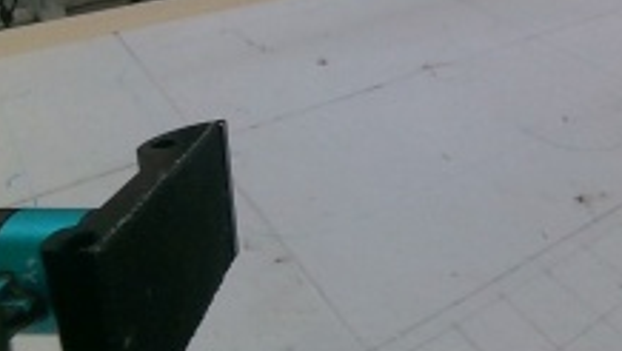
The distance from the camera to the surface at 372,283 exceeds that to the surface at 186,235 by 4.4 in.
The distance from the camera to the surface at 526,72 exceeds that to the surface at 181,224 by 8.6 in.
The distance from the camera to the surface at 620,112 exceeds that to the surface at 592,263 by 2.9 in.
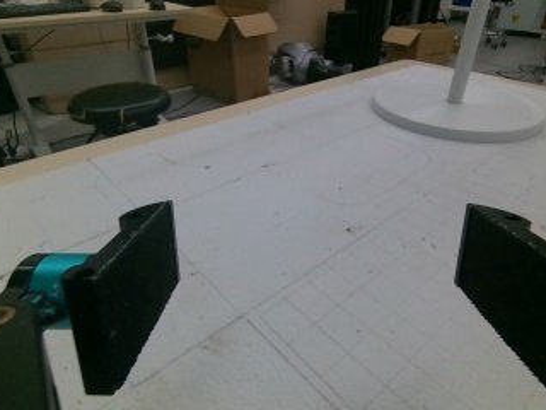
The distance from the camera to the white stand seen at 466,117 exceeds that to the surface at 267,383 by 10.0 in.
The distance from the camera to the surface at 284,77 exceeds that to the surface at 128,175 by 88.3 in.
The distance from the camera to the surface at 137,118 exceeds that to the surface at 435,284 by 35.6 in.
